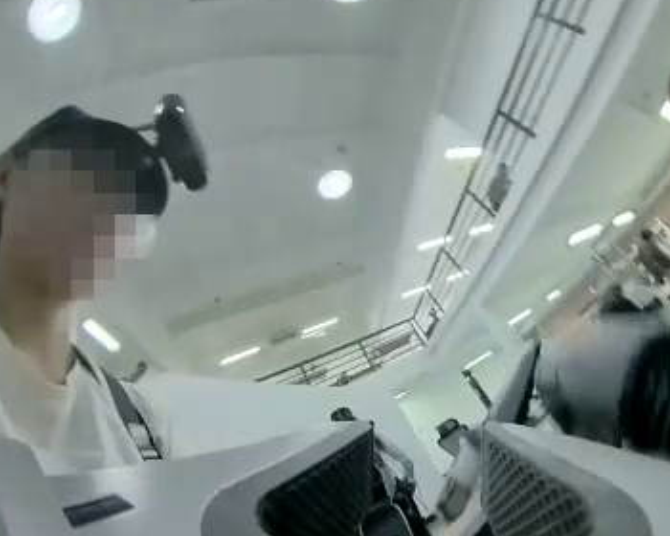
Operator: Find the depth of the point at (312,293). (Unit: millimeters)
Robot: It's about 7880 mm away.
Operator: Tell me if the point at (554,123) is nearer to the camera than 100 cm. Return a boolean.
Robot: false
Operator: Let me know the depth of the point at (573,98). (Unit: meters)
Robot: Approximately 1.911 m.
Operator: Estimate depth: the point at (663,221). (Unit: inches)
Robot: I'd say 156.1 in.
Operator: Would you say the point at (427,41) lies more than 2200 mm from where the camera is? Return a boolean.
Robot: true
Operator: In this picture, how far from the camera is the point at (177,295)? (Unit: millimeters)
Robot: 6274 mm.
